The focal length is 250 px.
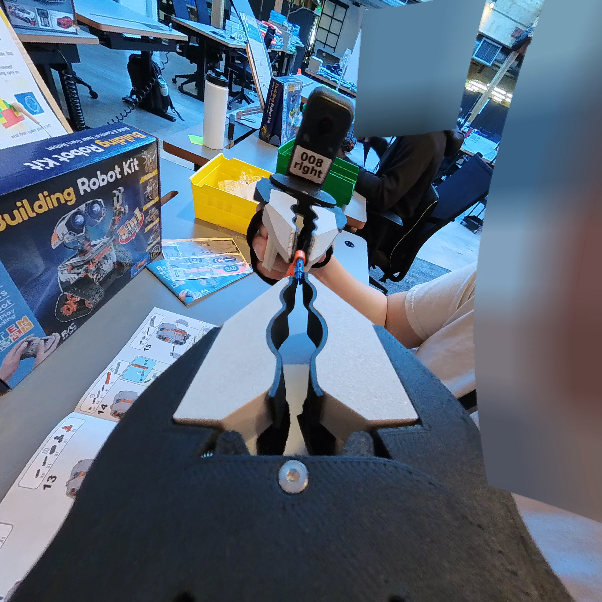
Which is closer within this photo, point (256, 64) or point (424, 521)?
point (424, 521)

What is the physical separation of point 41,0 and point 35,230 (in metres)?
2.093

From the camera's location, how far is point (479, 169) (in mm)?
1192

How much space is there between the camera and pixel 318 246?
0.591 ft

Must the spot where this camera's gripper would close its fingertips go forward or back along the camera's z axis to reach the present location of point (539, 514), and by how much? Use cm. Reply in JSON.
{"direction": "forward", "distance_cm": 5.7}

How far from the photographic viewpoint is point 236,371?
78 millimetres

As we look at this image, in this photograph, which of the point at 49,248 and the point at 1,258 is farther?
the point at 49,248

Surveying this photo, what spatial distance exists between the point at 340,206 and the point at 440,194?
73.6cm

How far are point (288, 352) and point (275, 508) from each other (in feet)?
1.408

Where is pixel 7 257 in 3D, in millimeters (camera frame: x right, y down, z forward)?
(-280, -41, 241)

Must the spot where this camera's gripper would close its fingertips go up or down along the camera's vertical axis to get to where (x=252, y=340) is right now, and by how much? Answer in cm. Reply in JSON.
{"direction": "down", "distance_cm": 2.8}

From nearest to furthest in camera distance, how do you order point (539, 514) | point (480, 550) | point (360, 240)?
point (480, 550) → point (539, 514) → point (360, 240)

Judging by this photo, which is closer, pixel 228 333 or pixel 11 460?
pixel 228 333

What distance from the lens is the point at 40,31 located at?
52.40 inches

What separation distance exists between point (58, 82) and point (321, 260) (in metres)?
3.568

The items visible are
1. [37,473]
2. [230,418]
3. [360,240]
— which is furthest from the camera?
[360,240]

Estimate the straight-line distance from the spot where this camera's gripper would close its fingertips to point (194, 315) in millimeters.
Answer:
363

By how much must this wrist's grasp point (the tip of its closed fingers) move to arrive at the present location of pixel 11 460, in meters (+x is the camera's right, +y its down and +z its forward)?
(-0.307, 0.184, 0.116)

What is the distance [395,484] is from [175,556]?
1.56 inches

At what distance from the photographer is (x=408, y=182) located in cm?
104.8

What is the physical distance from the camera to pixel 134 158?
34.8 cm

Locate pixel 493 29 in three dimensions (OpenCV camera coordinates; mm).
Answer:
(3418, -4809, 4481)

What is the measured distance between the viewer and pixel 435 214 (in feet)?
4.081

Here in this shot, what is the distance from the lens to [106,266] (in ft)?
1.247

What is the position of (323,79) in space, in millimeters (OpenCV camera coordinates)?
(288, -2849, 3248)

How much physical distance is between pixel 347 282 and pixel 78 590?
40.1 centimetres

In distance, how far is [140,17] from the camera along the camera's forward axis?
220.4 cm
